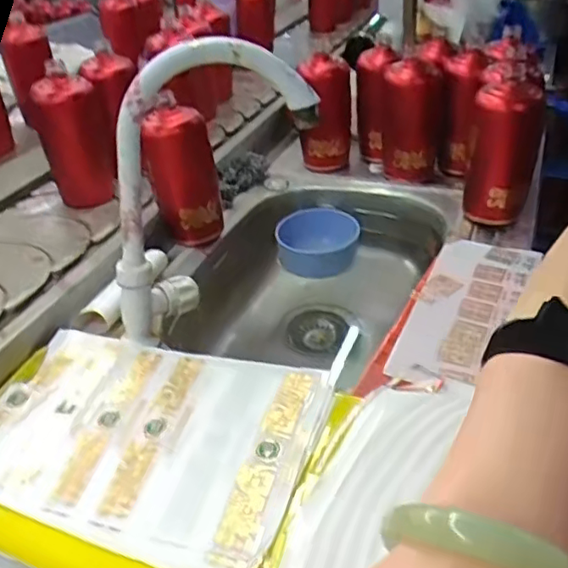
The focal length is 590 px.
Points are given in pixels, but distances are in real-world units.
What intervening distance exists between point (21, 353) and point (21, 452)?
131 mm

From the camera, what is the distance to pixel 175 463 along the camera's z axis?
0.488m

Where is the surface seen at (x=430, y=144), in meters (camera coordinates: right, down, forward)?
(0.229, -0.218, 0.922)

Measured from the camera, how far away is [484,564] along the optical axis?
192 millimetres

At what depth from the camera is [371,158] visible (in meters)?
0.967

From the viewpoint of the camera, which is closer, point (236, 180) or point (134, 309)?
point (134, 309)

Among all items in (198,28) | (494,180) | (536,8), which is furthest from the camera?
(536,8)

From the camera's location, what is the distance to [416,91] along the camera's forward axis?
2.773 ft

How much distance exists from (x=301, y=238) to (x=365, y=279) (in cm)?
11.8

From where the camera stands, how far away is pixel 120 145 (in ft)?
1.736

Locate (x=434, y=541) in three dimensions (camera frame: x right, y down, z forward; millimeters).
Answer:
(51, 87, 200)

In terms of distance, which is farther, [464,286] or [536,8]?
[536,8]

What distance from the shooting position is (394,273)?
85.9 centimetres

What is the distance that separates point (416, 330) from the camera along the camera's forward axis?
1.947 ft

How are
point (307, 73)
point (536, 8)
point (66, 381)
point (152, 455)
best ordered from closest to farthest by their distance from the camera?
point (152, 455) < point (66, 381) < point (307, 73) < point (536, 8)

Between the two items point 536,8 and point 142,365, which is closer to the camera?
point 142,365

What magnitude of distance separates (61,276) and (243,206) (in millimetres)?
299

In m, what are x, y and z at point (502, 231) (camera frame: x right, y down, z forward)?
(0.286, -0.069, 0.772)

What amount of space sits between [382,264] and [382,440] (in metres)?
0.417

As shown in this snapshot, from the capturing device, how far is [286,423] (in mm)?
504

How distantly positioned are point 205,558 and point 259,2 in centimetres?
119.9

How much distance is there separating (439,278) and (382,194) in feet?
0.878

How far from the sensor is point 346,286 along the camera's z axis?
843mm
